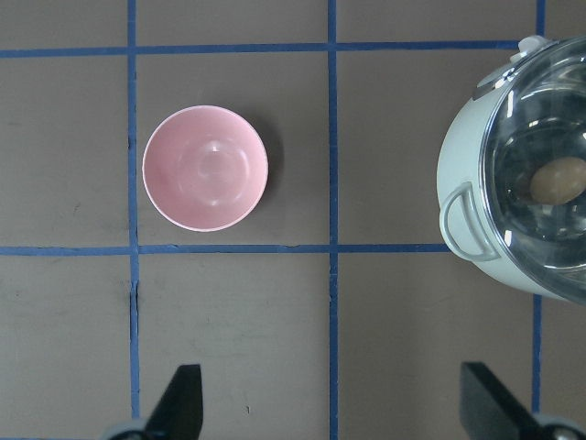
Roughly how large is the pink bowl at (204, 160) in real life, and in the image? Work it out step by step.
Real size ~ 13.4 cm
Edges: (205, 105), (205, 230)
Size in the image = 230 - 105 = 125 px
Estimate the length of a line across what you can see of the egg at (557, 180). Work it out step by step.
Real size ~ 4.9 cm
Edges: (557, 159), (557, 204)
Size in the image = 204 - 159 = 45 px
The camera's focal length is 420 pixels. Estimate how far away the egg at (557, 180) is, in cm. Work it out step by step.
Distance from the camera = focal length * real size / size in the image = 420 * 4.9 / 45 = 45.7 cm
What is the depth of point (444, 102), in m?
0.499
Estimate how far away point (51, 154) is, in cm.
51.4
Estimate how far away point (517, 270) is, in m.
0.367
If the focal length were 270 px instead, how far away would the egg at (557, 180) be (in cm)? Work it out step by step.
Distance from the camera = focal length * real size / size in the image = 270 * 4.9 / 45 = 29.4 cm
